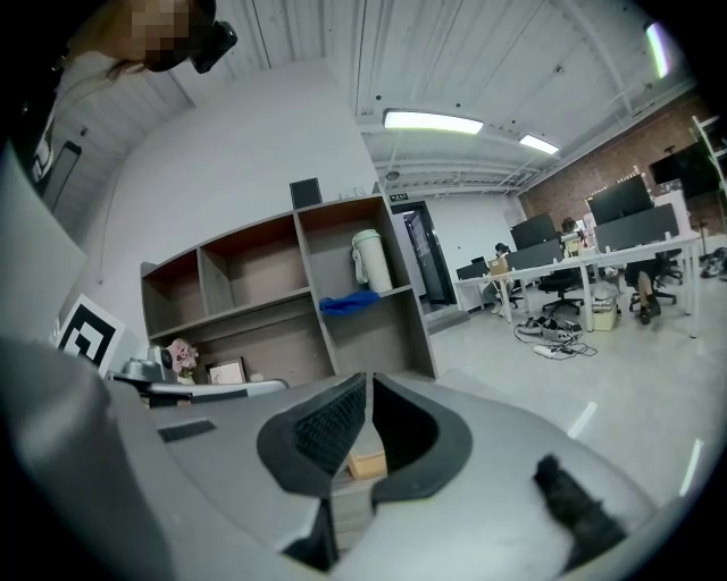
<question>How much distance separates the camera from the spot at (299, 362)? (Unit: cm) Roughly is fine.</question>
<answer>51</answer>
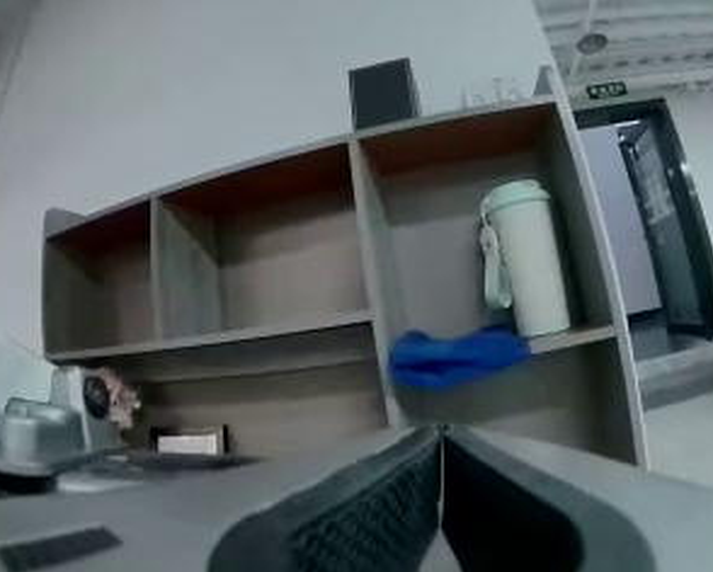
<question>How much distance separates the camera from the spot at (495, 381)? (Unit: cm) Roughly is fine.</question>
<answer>47</answer>
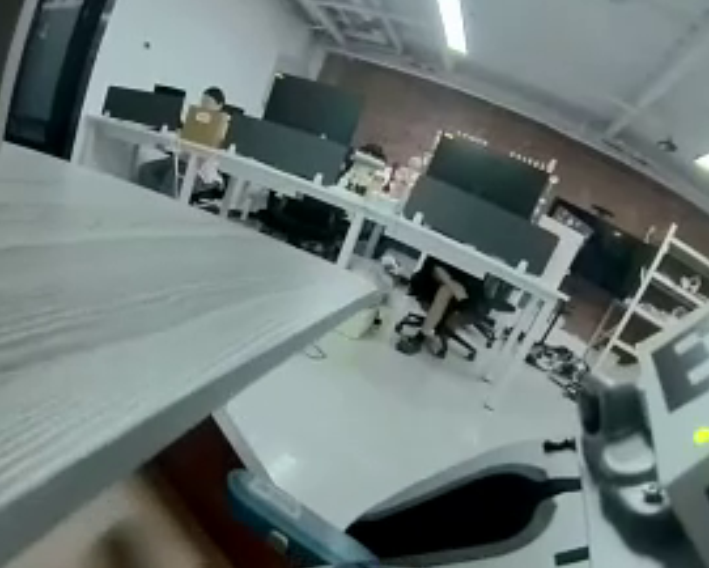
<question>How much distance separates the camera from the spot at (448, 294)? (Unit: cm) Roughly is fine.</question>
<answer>242</answer>
